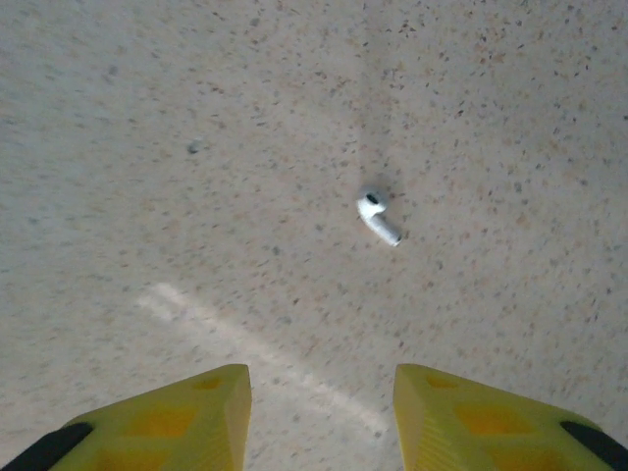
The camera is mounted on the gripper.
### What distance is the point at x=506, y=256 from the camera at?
It's 186 millimetres away.

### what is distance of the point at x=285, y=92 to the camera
Depth: 197 millimetres.

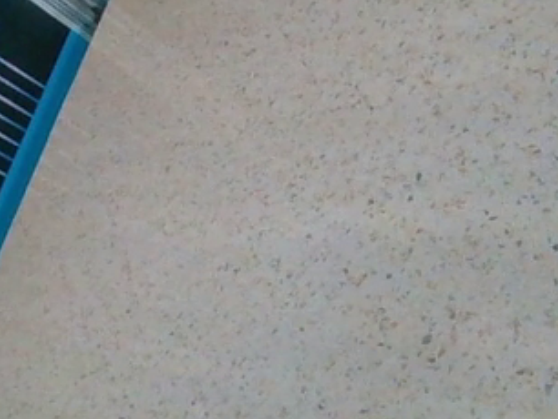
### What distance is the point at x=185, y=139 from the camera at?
It's 516 millimetres away.

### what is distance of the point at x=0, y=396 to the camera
Depth: 523 millimetres.

